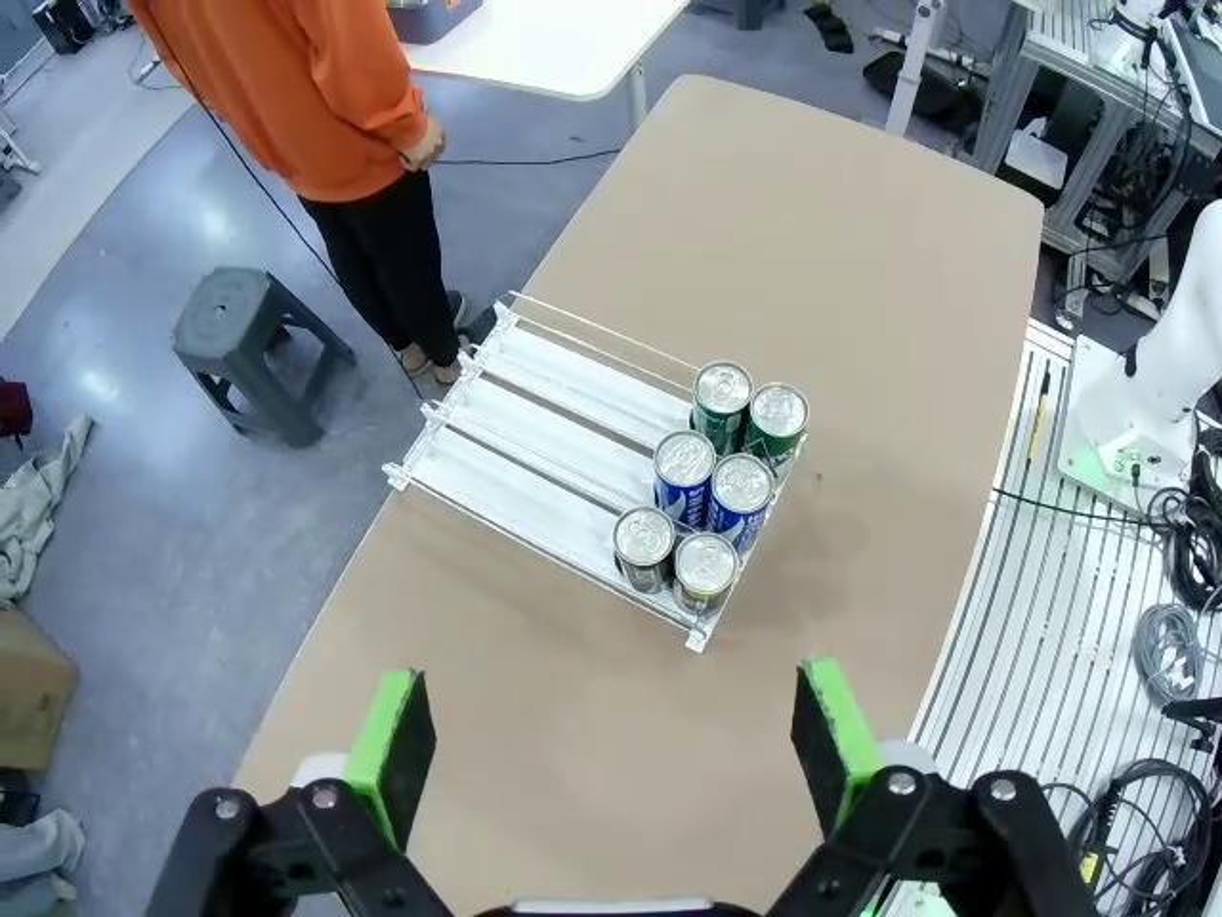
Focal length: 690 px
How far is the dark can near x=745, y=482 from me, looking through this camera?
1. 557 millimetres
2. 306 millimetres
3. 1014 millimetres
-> 1
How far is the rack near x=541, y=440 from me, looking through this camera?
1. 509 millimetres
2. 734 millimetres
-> 2
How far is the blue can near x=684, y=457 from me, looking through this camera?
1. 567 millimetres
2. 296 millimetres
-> 1
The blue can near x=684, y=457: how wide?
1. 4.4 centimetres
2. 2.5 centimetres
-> 1
